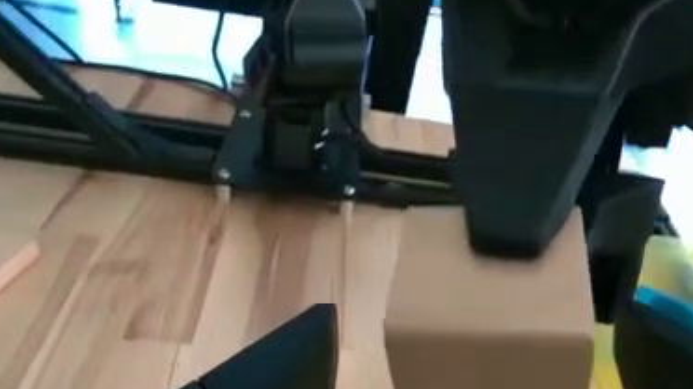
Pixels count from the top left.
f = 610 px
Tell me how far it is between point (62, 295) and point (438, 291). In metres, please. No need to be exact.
0.40 metres.
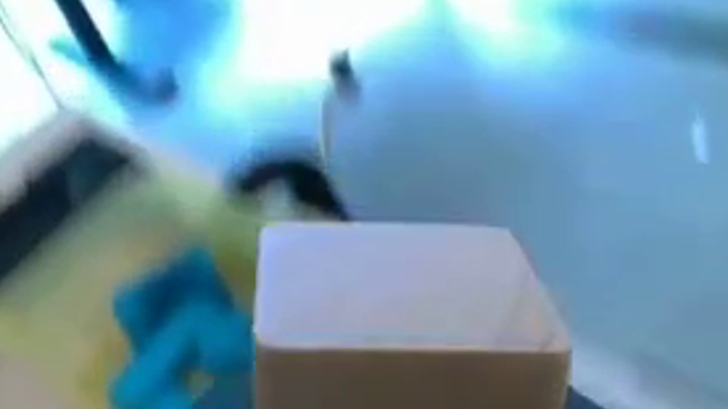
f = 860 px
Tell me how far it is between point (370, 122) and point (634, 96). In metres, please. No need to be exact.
0.59 metres.
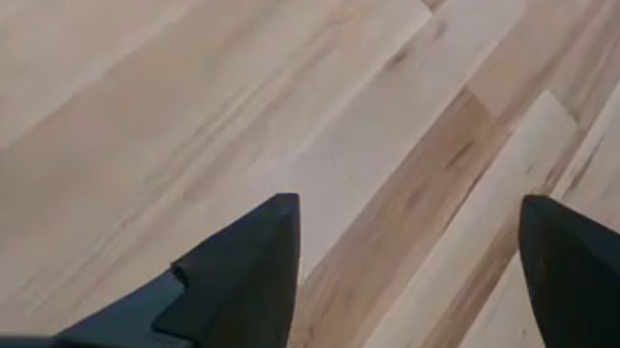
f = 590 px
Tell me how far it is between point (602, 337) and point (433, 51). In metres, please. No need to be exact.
0.28 metres.
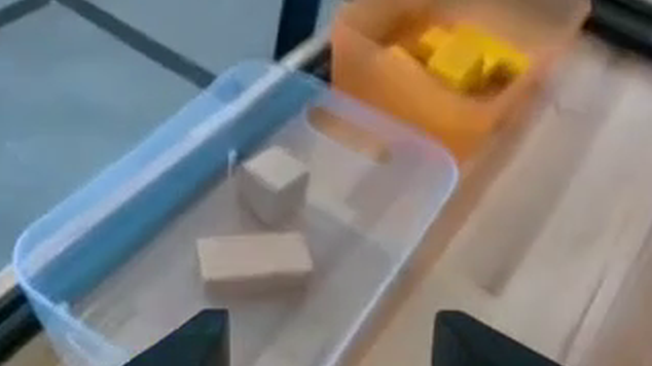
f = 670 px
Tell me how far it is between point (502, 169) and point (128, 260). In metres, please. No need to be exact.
0.26 metres.
